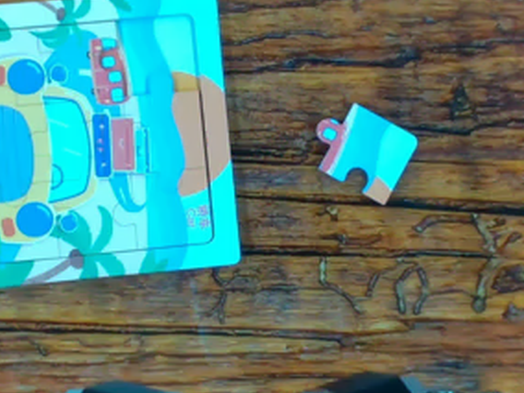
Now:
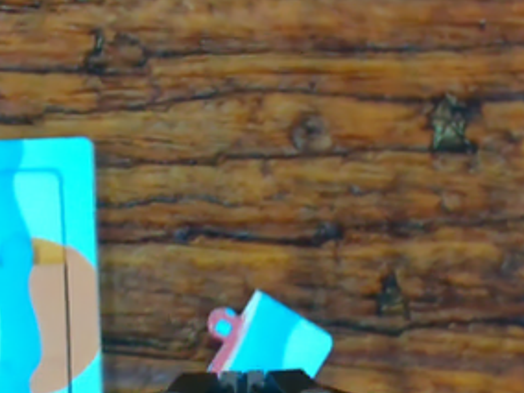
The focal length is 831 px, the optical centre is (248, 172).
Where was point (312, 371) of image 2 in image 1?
[401, 167]
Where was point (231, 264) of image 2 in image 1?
[332, 85]
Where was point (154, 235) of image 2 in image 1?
[268, 65]
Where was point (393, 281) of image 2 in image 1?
[462, 91]
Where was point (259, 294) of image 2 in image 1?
[356, 107]
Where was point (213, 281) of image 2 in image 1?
[318, 99]
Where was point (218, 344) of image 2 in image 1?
[325, 149]
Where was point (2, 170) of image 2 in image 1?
[145, 17]
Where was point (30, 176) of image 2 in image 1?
[167, 21]
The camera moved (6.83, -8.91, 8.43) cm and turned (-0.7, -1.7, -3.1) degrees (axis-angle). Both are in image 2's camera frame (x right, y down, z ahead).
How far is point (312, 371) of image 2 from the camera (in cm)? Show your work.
In image 1: (401, 167)
Lens distortion: small
Without the rotation = (401, 167) rotated by (0.7, 1.7, 3.1) degrees = (427, 166)
Shift in y = 166 - 371 = -205 px
Pixels from centre = 166 - 172 = -6 px
Depth = (focal length · move down - pixels from centre · move ahead) / shift = (831 · (-8.91) - (-6) · 8.43) / (-205) = (-7404.21 - (-50.58)) / (-205) = -7353.63 / (-205) = 35.9 cm
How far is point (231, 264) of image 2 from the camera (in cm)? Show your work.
In image 1: (332, 85)
Lens distortion: small
Without the rotation = (332, 85) rotated by (0.7, 1.7, 3.1) degrees = (362, 80)
Shift in y = 80 - 264 = -184 px
Pixels from centre = 80 - 172 = -92 px
Depth = (focal length · move down - pixels from centre · move ahead) / shift = (831 · (-8.91) - (-92) · 8.43) / (-184) = (-7404.21 - (-775.56)) / (-184) = -6628.65 / (-184) = 36.0 cm
